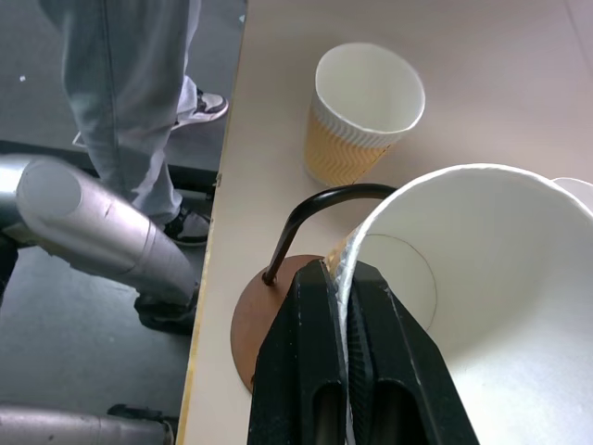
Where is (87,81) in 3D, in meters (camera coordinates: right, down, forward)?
(-0.321, -0.229, 0.577)

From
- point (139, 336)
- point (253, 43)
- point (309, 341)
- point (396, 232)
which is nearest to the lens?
point (309, 341)

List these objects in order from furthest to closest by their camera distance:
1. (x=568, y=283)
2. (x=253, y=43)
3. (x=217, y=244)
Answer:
(x=253, y=43) > (x=217, y=244) > (x=568, y=283)

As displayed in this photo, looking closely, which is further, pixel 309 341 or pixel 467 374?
pixel 467 374

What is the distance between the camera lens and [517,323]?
0.120 meters

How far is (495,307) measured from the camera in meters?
0.126

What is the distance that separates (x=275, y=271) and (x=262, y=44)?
0.230m

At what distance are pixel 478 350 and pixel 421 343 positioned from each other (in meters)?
0.079

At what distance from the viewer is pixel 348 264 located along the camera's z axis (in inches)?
3.01

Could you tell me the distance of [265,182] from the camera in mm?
286

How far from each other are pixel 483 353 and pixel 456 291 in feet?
0.077

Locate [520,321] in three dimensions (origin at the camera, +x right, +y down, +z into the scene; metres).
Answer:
(0.075, 0.031, 0.119)

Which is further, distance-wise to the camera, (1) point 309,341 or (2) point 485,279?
(2) point 485,279

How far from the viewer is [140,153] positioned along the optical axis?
758 mm

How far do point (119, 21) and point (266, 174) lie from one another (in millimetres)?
389

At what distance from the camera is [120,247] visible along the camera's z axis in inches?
16.64

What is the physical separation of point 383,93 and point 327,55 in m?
0.050

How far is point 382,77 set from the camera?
0.830 ft

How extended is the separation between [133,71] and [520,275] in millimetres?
621

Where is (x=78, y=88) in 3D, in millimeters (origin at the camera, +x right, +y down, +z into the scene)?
(-345, -223, 592)

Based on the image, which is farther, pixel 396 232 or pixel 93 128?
pixel 93 128

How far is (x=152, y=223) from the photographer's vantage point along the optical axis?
0.478m

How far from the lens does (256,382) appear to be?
62 mm
